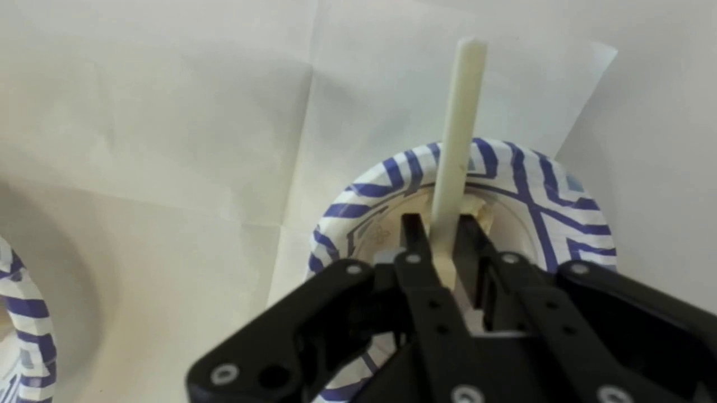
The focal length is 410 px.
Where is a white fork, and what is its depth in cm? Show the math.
Pixel: (454, 160)
Edges: (439, 160), (468, 164)
Apparent span = sqrt((468 - 439)^2 + (164 - 160)^2) = 29 px
Actual span: about 1.1 cm
Distance from the camera = focal length * actual span / apparent span = 410 * 1.1 / 29 = 15.6 cm
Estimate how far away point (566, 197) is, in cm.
18.4
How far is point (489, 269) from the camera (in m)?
0.129
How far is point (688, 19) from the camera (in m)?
0.210
